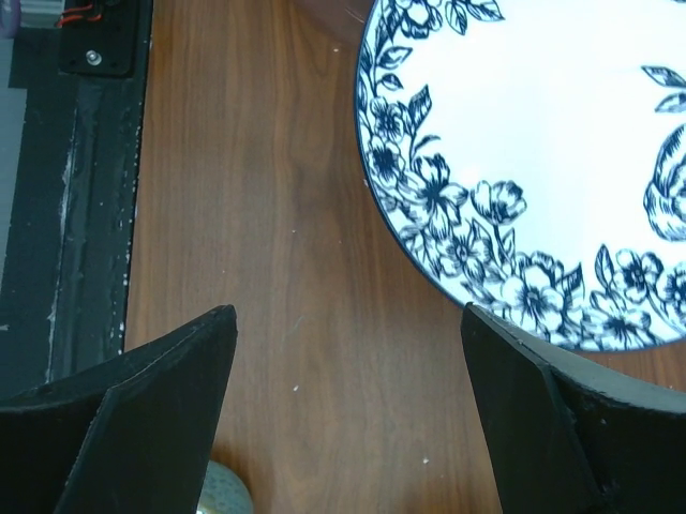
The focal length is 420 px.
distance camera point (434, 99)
200 millimeters
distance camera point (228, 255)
410 millimeters
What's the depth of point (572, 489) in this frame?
76 millimeters
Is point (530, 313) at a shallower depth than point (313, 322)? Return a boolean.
true
